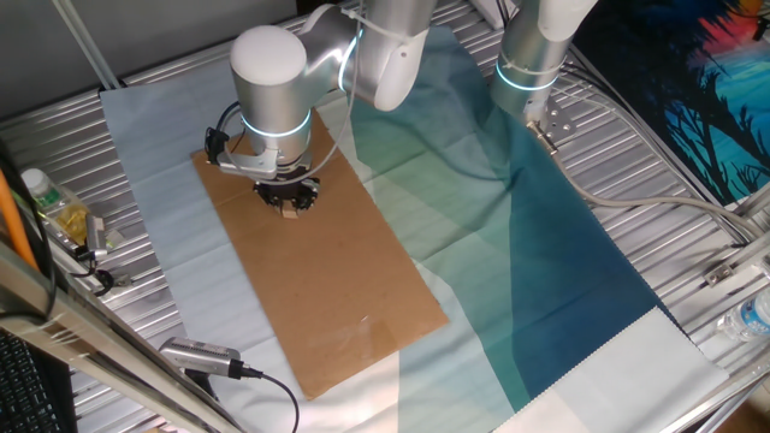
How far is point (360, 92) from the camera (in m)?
0.783
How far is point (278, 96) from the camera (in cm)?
72.5
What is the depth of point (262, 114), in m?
0.757
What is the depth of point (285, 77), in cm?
70.0
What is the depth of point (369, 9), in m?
0.723
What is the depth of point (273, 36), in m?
0.675
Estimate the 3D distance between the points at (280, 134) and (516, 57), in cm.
49.4
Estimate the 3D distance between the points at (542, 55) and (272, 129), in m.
0.527
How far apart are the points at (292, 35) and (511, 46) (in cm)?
50.0
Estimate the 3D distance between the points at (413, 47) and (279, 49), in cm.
18.0
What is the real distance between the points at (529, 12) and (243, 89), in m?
0.520
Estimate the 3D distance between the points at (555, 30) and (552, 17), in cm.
4.0
